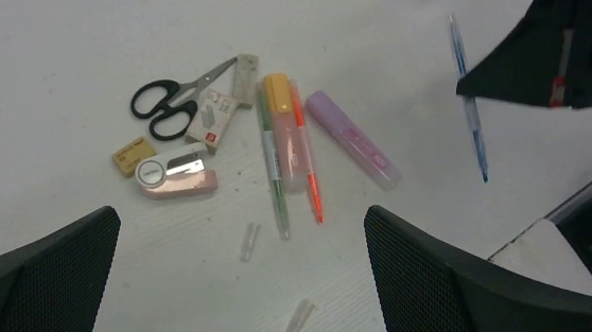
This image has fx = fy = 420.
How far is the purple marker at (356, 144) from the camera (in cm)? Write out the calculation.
True size ~ 11.9 cm
Opposite edges: (310, 96), (395, 184)
Apparent size = sqrt((395 - 310)**2 + (184 - 96)**2) = 122 px
Distance from the camera = focal length * true size / apparent size = 420 * 11.9 / 122 = 41.0 cm
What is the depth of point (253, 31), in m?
0.429
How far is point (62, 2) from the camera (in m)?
0.398
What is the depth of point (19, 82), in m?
0.366
